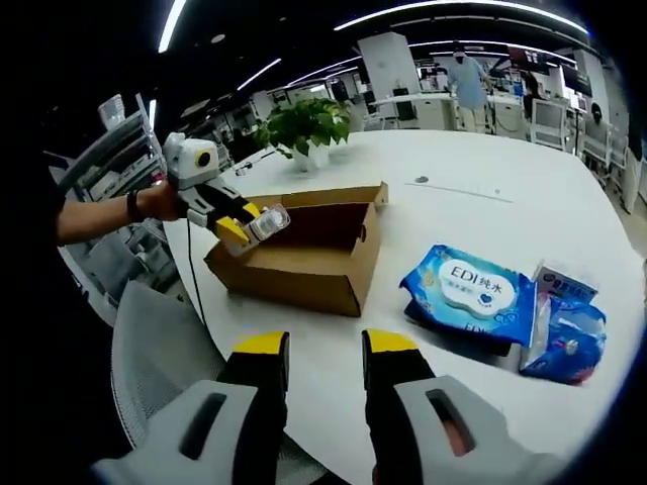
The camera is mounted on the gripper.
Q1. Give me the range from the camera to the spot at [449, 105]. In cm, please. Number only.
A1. 232.7

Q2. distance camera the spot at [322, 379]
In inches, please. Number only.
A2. 8.8

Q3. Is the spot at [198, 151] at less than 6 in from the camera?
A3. Nope.

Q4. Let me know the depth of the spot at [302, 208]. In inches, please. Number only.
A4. 16.0

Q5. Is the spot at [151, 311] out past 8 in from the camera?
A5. Yep.

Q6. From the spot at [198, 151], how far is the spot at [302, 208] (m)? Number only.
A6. 0.222

